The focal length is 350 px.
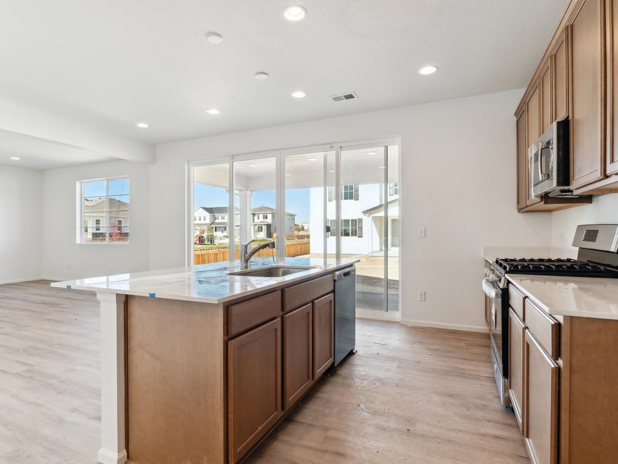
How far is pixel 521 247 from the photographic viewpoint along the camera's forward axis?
3.98 meters

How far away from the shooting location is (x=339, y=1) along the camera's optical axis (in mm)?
2395

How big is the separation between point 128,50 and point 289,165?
107 inches

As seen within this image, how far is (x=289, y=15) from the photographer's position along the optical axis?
2.51 m

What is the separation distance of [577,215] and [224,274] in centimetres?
303

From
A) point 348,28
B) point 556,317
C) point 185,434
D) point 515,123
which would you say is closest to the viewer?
point 556,317

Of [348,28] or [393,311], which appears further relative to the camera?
[393,311]

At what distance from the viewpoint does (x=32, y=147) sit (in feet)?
18.6

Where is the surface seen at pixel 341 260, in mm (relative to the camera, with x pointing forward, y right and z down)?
(3294, 294, 265)

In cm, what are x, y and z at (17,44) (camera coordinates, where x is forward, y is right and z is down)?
(272, -240, -154)

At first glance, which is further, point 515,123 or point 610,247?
point 515,123

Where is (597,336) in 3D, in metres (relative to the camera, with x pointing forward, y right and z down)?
(1.31, 1.02, 0.37)

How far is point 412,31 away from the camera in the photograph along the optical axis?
2.79 meters

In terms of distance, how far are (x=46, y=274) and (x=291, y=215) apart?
6.74 meters

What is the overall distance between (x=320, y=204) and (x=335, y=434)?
3375mm

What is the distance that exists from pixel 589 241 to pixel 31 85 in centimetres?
521

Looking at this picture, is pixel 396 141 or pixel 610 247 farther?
pixel 396 141

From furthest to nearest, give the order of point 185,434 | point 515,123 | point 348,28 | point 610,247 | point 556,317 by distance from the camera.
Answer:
point 515,123, point 348,28, point 610,247, point 185,434, point 556,317

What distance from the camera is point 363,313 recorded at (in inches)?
188

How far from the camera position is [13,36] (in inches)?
102

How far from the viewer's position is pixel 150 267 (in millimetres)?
6323

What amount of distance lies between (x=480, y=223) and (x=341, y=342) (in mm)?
2267

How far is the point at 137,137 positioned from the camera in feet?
18.7
